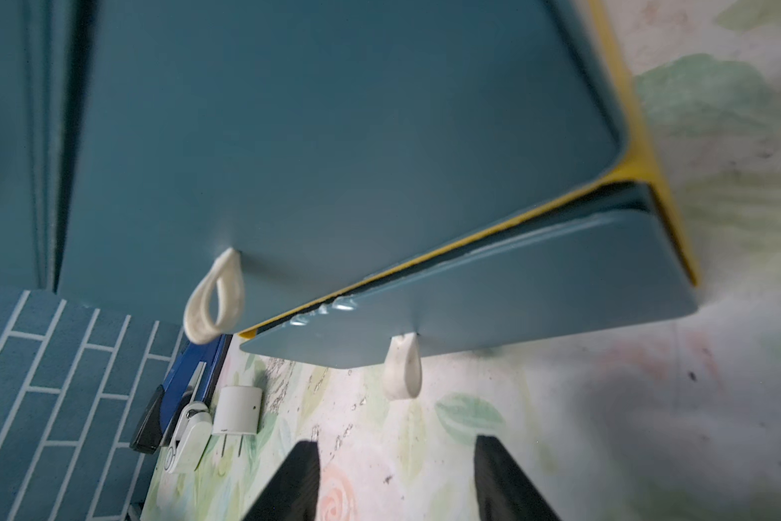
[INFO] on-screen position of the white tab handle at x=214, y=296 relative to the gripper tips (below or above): above
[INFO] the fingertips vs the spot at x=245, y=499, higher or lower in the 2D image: higher
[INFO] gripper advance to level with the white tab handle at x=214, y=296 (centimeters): 1.1
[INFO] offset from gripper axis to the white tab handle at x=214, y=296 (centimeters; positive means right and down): [-4.5, -4.0]
